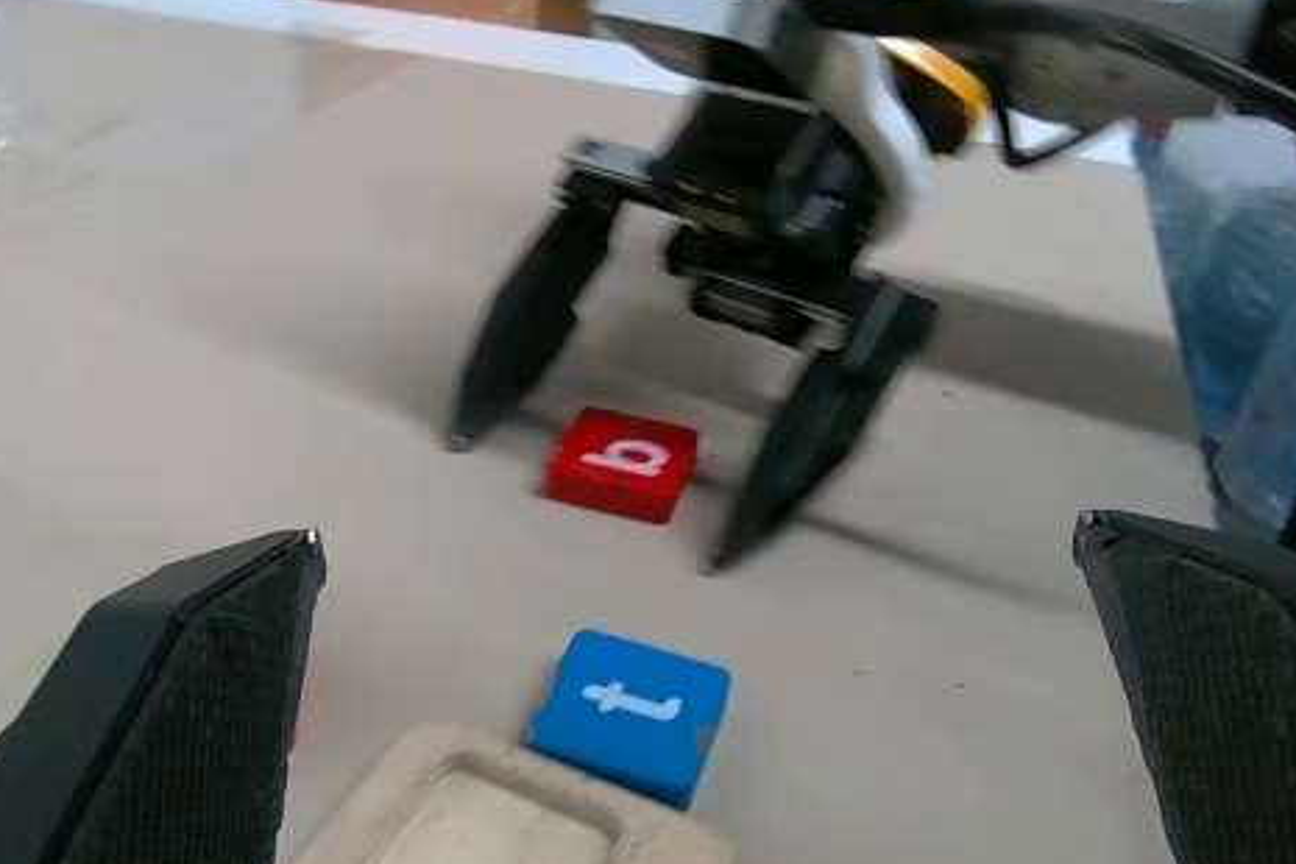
Query: Assuming the red block at [617, 464] stays put, should the blue block at [636, 709] be carried down or up in the picture to reach it?
Options: down | up
Result: up
Query: is the red block at [617, 464] more than 50 mm across
Options: No | Yes
Result: No
Query: From this view, does the blue block at [636, 709] appear wider than 40 mm?
Options: No | Yes
Result: No
